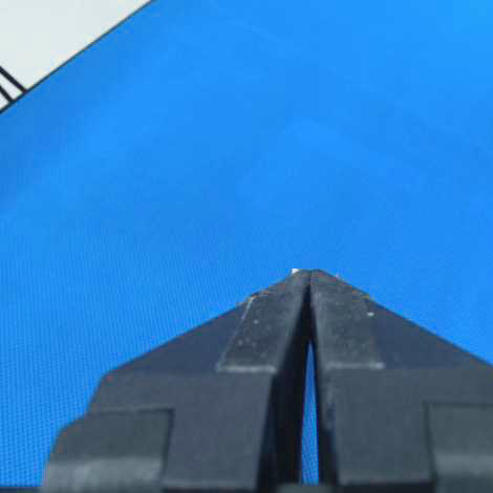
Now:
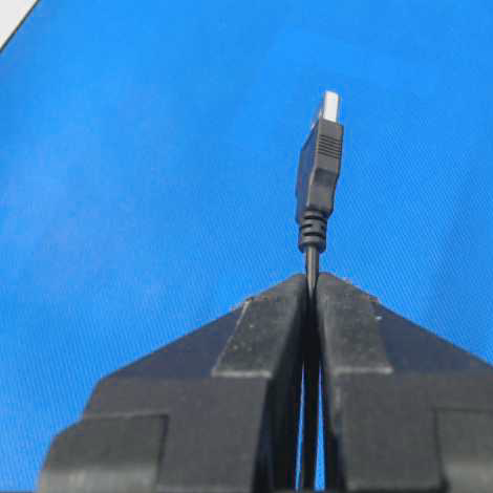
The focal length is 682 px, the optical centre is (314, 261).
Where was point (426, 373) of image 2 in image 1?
on the gripper
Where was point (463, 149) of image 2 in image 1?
[442, 241]
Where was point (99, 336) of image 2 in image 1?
[90, 332]
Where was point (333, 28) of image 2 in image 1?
[339, 126]
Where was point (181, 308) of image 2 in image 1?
[174, 322]
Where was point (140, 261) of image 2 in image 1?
[141, 275]
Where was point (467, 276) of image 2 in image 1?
hidden
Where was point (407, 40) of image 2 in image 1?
[401, 148]
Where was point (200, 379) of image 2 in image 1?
on the gripper
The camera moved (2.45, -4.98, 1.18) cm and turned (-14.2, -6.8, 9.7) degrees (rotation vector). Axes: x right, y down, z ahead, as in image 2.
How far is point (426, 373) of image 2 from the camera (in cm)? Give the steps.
Same point in image 1: it moves with the camera, so can't triangulate
Depth: about 9.4 cm
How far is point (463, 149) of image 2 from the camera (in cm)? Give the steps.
Same point in image 1: (442, 241)
Lens distortion: small
With the camera's turn undone = (442, 241) rotated by (14.2, 6.8, -9.7) degrees = (515, 34)
Disparity in y = 34 - 149 = -115 px
Pixels from centre = 34 - 261 = -227 px
Depth = (focal length * move down - pixels from centre * move ahead) / disparity = (682 * (-4.98) - (-227) * 1.18) / (-115) = (-3396.36 - (-267.86)) / (-115) = -3128.5 / (-115) = 27.2 cm
